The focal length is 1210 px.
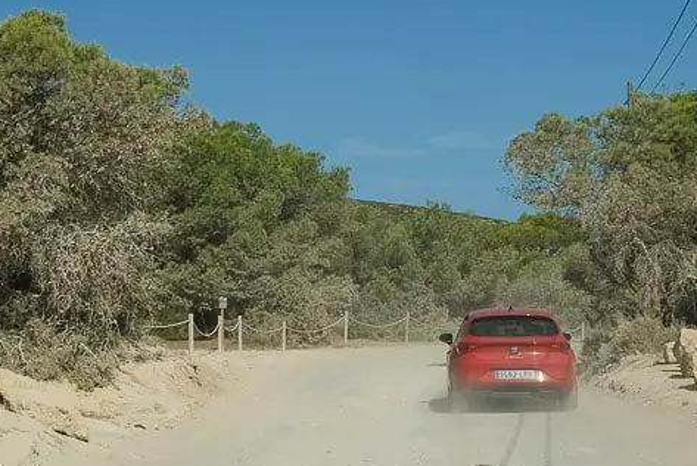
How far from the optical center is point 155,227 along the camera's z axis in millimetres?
20576

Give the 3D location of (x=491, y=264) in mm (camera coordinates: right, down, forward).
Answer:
(6658, 1492, 56284)

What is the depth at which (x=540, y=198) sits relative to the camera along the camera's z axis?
119ft

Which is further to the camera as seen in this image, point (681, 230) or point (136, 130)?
point (681, 230)

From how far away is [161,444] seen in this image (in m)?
15.6

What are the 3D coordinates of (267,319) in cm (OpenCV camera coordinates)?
(-262, 282, 4091)

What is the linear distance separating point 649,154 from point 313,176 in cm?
1756

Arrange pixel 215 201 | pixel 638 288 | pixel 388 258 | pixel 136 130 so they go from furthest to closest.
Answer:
pixel 388 258
pixel 215 201
pixel 638 288
pixel 136 130

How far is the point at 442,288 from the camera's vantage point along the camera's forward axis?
183ft

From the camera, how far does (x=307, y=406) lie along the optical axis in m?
20.1

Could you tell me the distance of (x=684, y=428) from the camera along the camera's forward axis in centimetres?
1591

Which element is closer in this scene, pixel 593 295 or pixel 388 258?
pixel 593 295

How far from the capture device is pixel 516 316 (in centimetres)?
1864

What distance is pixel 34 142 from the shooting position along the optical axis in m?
20.2

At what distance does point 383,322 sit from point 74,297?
108 feet

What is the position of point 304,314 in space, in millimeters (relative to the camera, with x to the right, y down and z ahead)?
(-1468, 2783, 42344)

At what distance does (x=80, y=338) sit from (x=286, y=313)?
74.2 ft

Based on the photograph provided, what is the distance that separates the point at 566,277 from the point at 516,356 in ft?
60.4

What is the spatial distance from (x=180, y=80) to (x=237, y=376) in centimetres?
1343

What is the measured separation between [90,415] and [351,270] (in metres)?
37.2

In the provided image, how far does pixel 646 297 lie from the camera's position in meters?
30.5

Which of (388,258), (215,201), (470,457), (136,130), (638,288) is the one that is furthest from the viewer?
(388,258)
